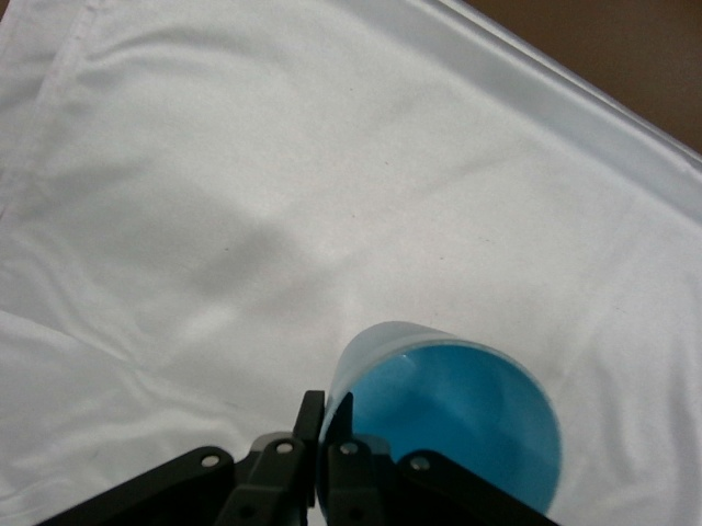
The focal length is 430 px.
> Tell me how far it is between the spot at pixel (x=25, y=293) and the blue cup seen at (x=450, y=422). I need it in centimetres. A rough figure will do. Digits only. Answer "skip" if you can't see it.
34
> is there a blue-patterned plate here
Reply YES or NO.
NO
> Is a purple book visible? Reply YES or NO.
NO
